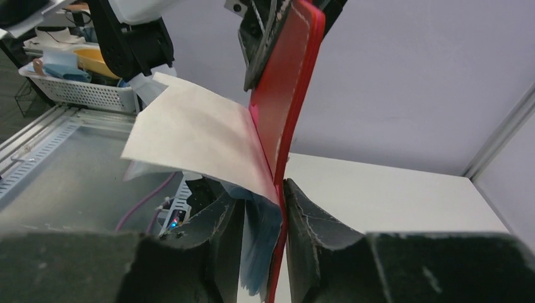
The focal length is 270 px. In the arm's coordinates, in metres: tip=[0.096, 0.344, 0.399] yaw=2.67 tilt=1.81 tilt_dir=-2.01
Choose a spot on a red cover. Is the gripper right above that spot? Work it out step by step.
Red cover: pixel (286, 76)
Spot straight below the gripper: (263, 183)
Offset right in the image ≈ 0.002 m
Offset up in the image ≈ -0.001 m
Image right, in the arm's axes = (cos(yaw), sin(yaw)) = (cos(2.67), sin(2.67)) = (-0.891, 0.454)
Image up, in the arm's axes = (-sin(yaw), cos(yaw)) = (-0.454, -0.891)
Move = offset right * image right + offset up * image up = 0.002 * (-0.891, 0.454) + (-0.001) * (-0.454, -0.891) = (-0.001, 0.002) m
Target = tip + move = (0.096, 0.344) + (-0.001, 0.002) = (0.095, 0.346) m
Length of the move = sqrt((-0.001)^2 + 0.002^2) = 0.002 m
Lined up (within 0.02 m)? 0.002 < 0.02, so yes
